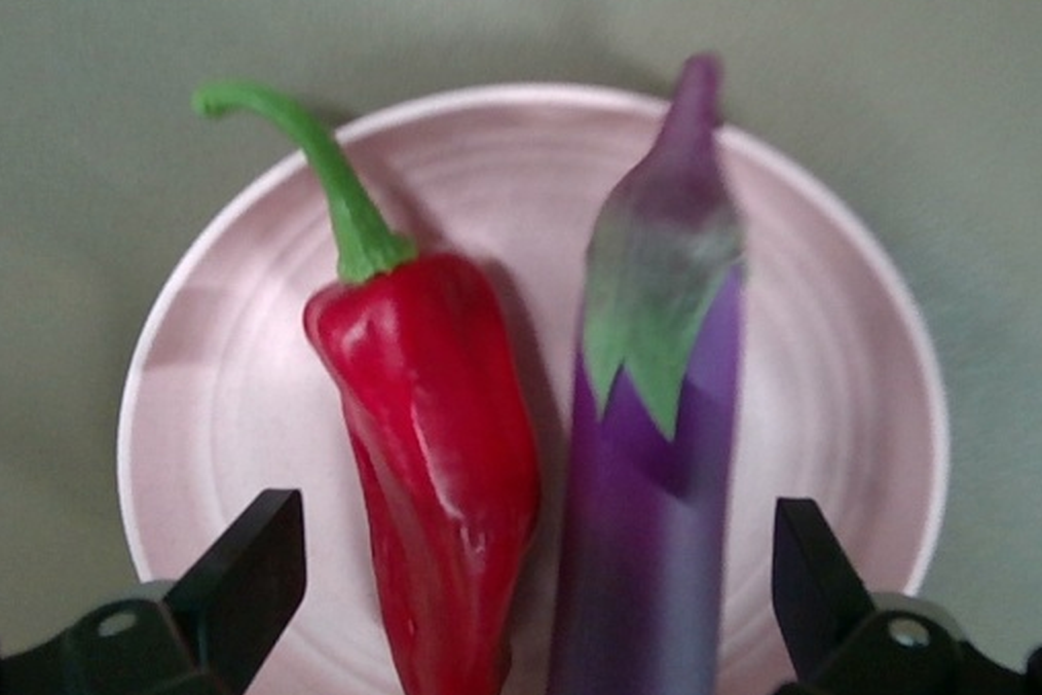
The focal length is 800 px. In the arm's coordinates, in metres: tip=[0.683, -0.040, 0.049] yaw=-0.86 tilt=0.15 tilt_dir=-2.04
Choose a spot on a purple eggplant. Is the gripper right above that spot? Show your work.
Purple eggplant: pixel (636, 632)
Going straight down, the gripper lands at: (540, 503)
Gap right in the image ≈ 0.019 m
Gap up in the image ≈ -0.016 m
Image right, in the arm's axes = (cos(yaw), sin(yaw)) = (cos(-0.86), sin(-0.86)) = (0.652, -0.758)
Image up, in the arm's axes = (-sin(yaw), cos(yaw)) = (0.758, 0.652)
Move = gap right × image right + gap up × image up = 0.019 × (0.652, -0.758) + (-0.016) × (0.758, 0.652) = (0.000, -0.025) m
Target = tip + move = (0.683, -0.040) + (0.000, -0.025) = (0.683, -0.065) m
Length of the move = √(0.000² + (-0.025)²) = 0.025 m
Lined up (within 0.02 m)? 0.025 ≥ 0.02, so no
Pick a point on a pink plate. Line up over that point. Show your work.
Pink plate: pixel (498, 171)
Going straight down, the gripper lands at: (540, 503)
Gap right in the image ≈ -0.008 m
Gap up in the image ≈ 0.072 m
Image right, in the arm's axes = (cos(yaw), sin(yaw)) = (cos(-0.86), sin(-0.86)) = (0.652, -0.758)
Image up, in the arm's axes = (-sin(yaw), cos(yaw)) = (0.758, 0.652)
Move = gap right × image right + gap up × image up = -0.008 × (0.652, -0.758) + 0.072 × (0.758, 0.652) = (0.049, 0.053) m
Target = tip + move = (0.683, -0.040) + (0.049, 0.053) = (0.732, 0.013) m
Length of the move = √(0.049² + 0.053²) = 0.072 m
Lined up already (within 0.02 m)? 0.072 ≥ 0.02, so no
